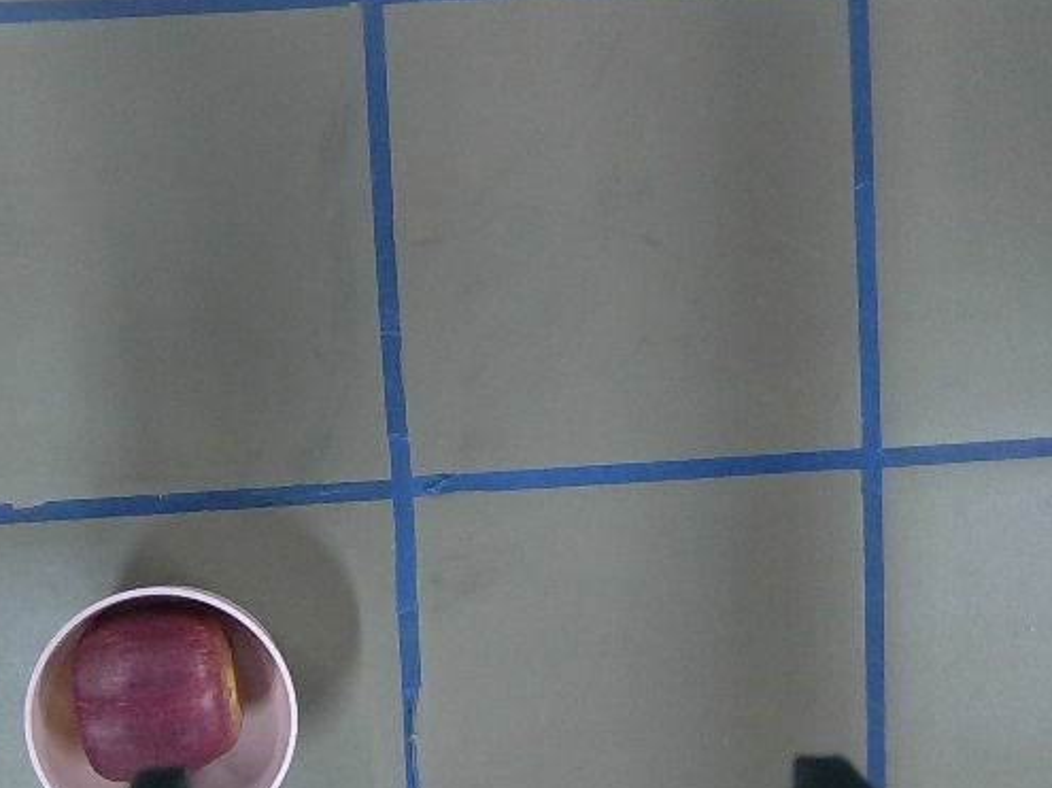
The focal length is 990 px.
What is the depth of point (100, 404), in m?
0.481
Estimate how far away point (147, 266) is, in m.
0.477
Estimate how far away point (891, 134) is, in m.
0.485
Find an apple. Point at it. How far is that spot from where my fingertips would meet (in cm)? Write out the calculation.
Where the fingertips would meet: at (486, 785), depth ≈ 16.0 cm
Apple: at (156, 682), depth ≈ 44.4 cm
Ahead = object depth - fingertip depth = 44.4 - 16.0 = 28.4 cm
Right of the fingertips ≈ -12.7 cm
Down from the fingertips ≈ 5.6 cm
Straight-line distance = sqrt(ahead^2 + right^2 + down^2) = sqrt(28.4^2 + (-12.7)^2 + 5.6^2) = 31.6 cm
